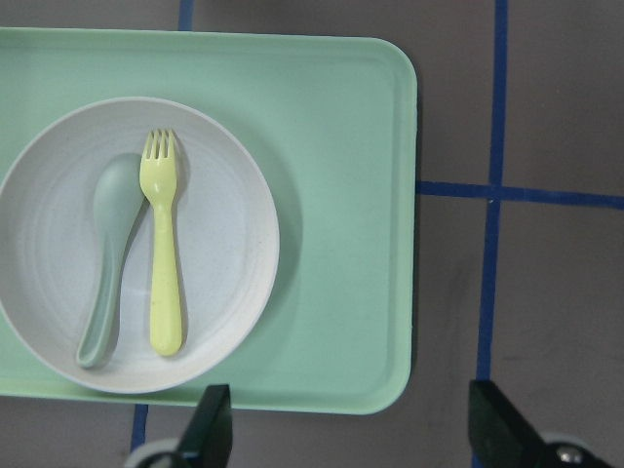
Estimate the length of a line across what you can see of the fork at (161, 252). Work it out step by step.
Real size ≈ 16.2 cm
Edge pixels: (158, 129), (165, 357)
Apparent size = sqrt((165 - 158)^2 + (357 - 129)^2) = 228 px
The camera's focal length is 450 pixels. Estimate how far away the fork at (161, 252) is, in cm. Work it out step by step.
Depth = focal length * real size / apparent size = 450 * 16.2 / 228 = 32.0 cm
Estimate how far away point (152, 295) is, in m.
0.317
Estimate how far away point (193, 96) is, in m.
0.335
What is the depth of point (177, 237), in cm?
32.6
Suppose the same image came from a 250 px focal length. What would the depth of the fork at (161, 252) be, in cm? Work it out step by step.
Depth = focal length * real size / apparent size = 250 * 16.2 / 228 = 17.8 cm
